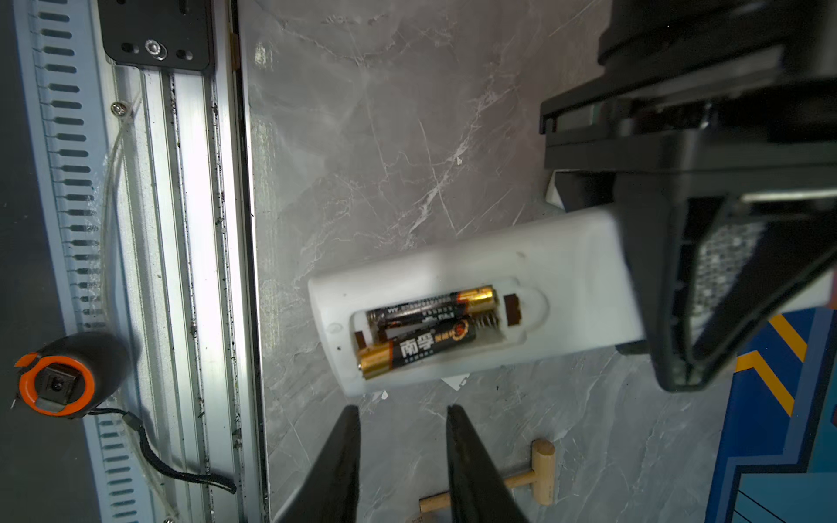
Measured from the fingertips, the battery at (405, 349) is 2 centimeters away.
